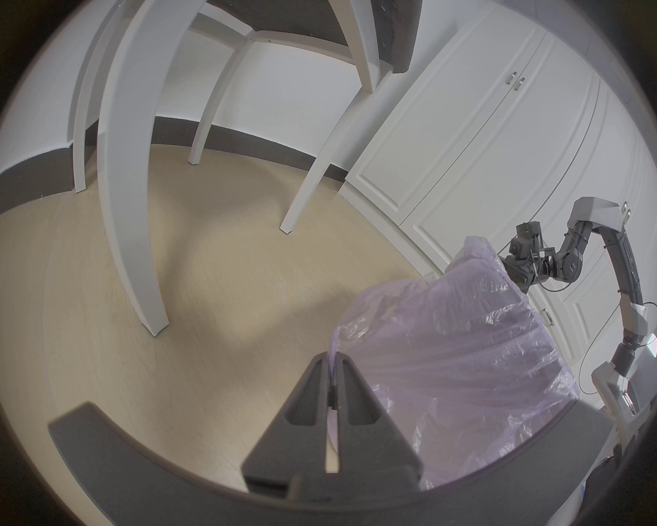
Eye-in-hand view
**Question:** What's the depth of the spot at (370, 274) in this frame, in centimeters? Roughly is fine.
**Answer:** 52 centimeters

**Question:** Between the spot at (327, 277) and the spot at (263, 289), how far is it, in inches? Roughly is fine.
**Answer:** 6 inches

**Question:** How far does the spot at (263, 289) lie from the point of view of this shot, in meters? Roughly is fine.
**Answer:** 0.28 meters

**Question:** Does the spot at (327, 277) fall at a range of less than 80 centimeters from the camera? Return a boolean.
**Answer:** True

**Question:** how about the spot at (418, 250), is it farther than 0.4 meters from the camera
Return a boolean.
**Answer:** True

